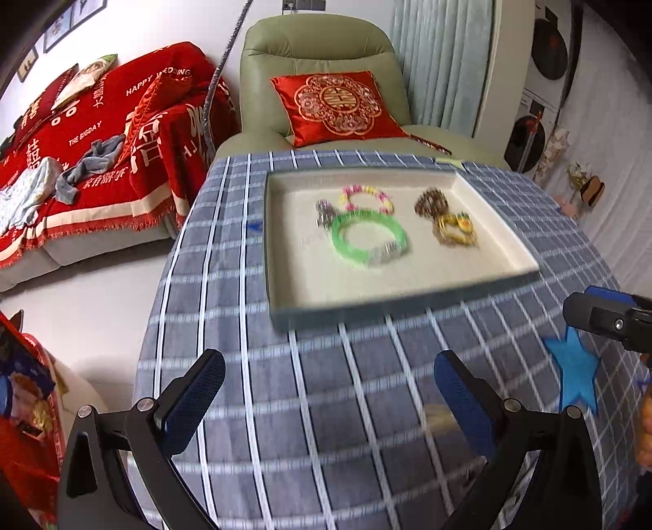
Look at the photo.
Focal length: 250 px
Query: depth of the surface at (404, 157)
1) 15.8 cm 2) 9.6 cm 3) 26.2 cm 4) 43.2 cm
Result: 4) 43.2 cm
Query: ok so the surface at (453, 228) and the surface at (512, 194), which one is further away from the camera in this shot
1) the surface at (453, 228) 2) the surface at (512, 194)
Result: 2) the surface at (512, 194)
Query: The surface at (334, 492) nearer to the lens than the surface at (315, 387)?
1) No 2) Yes
Result: 2) Yes
Query: depth from camera for the surface at (303, 142)
1) 33.2 cm 2) 72.2 cm
Result: 2) 72.2 cm
Query: If you measured straight from the surface at (404, 157) to the surface at (303, 142) with a ruler, what would you get?
1) 16.3 cm 2) 42.2 cm 3) 26.3 cm
Result: 2) 42.2 cm
Query: Give the depth of the surface at (430, 231) relative to the camera.
1) 17.5 cm 2) 27.5 cm 3) 68.2 cm 4) 43.3 cm
Result: 2) 27.5 cm
